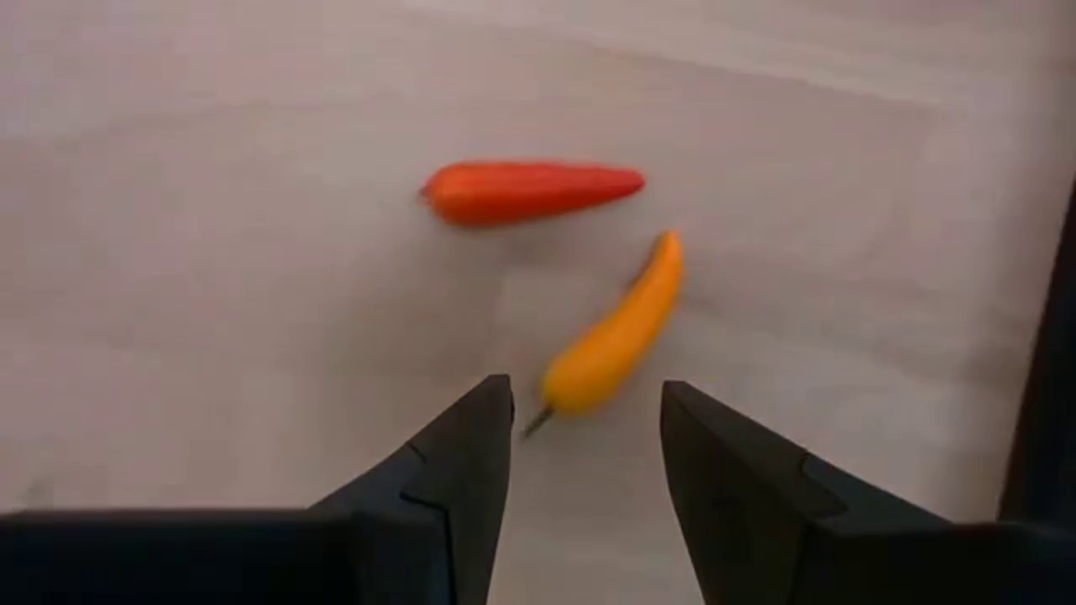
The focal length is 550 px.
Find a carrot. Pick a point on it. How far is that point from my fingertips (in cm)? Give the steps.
Where the fingertips would meet: at (592, 399), depth ~ 10.9 cm
Carrot: at (479, 192), depth ~ 12.9 cm
Forward = object depth - fingertip depth = 12.9 - 10.9 = 2.0 cm
Right of the fingertips ~ -2.5 cm
Down from the fingertips ~ -4.5 cm
Distance = sqrt(forward**2 + right**2 + down**2) = sqrt(2.0**2 + (-2.5)**2 + (-4.5)**2) = 5.5 cm
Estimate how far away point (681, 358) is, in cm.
14.5
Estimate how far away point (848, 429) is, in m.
0.15
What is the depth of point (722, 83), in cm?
13.9
